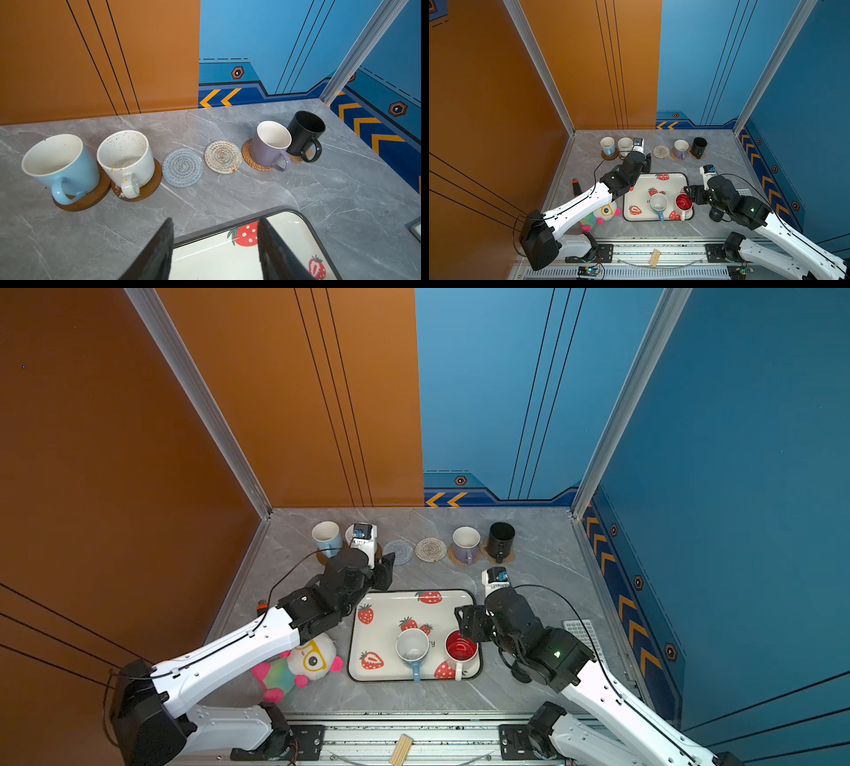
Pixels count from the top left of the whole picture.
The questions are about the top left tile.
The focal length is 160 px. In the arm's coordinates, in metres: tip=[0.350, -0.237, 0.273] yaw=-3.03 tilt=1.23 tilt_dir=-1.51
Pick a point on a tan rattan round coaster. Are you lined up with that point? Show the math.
Tan rattan round coaster: pixel (248, 157)
Going straight down, the gripper lands at: (196, 273)
Gap right in the picture ≈ 0.131 m
Gap up in the picture ≈ 0.239 m
Picture right, in the arm's axes = (cos(yaw), sin(yaw)) = (cos(-3.03), sin(-3.03)) = (-0.994, -0.111)
Picture up, in the arm's axes = (-sin(yaw), cos(yaw)) = (0.111, -0.994)
Move = gap right × picture right + gap up × picture up = 0.131 × (-0.994, -0.111) + 0.239 × (0.111, -0.994) = (-0.104, -0.252) m
New position = tip + move = (0.350, -0.237) + (-0.104, -0.252) = (0.246, -0.489) m
Distance to move = √((-0.104)² + (-0.252)²) = 0.273 m
Lined up (within 0.02 m)? 0.273 ≥ 0.02, so no
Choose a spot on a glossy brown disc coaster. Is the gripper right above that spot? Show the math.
Glossy brown disc coaster: pixel (81, 201)
Going straight down, the gripper lands at: (196, 273)
Gap right in the picture ≈ -0.241 m
Gap up in the picture ≈ 0.109 m
Picture right, in the arm's axes = (cos(yaw), sin(yaw)) = (cos(-3.03), sin(-3.03)) = (-0.994, -0.111)
Picture up, in the arm's axes = (-sin(yaw), cos(yaw)) = (0.111, -0.994)
Move = gap right × picture right + gap up × picture up = -0.241 × (-0.994, -0.111) + 0.109 × (0.111, -0.994) = (0.252, -0.082) m
New position = tip + move = (0.350, -0.237) + (0.252, -0.082) = (0.602, -0.319) m
Distance to move = √(0.252² + (-0.082)²) = 0.265 m
Lined up (within 0.02 m)? 0.265 ≥ 0.02, so no
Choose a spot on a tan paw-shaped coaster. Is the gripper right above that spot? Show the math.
Tan paw-shaped coaster: pixel (297, 159)
Going straight down, the gripper lands at: (196, 273)
Gap right in the picture ≈ 0.276 m
Gap up in the picture ≈ 0.243 m
Picture right, in the arm's axes = (cos(yaw), sin(yaw)) = (cos(-3.03), sin(-3.03)) = (-0.994, -0.111)
Picture up, in the arm's axes = (-sin(yaw), cos(yaw)) = (0.111, -0.994)
Move = gap right × picture right + gap up × picture up = 0.276 × (-0.994, -0.111) + 0.243 × (0.111, -0.994) = (-0.247, -0.272) m
New position = tip + move = (0.350, -0.237) + (-0.247, -0.272) = (0.103, -0.509) m
Distance to move = √((-0.247)² + (-0.272)²) = 0.367 m
Lined up (within 0.02 m)? 0.367 ≥ 0.02, so no
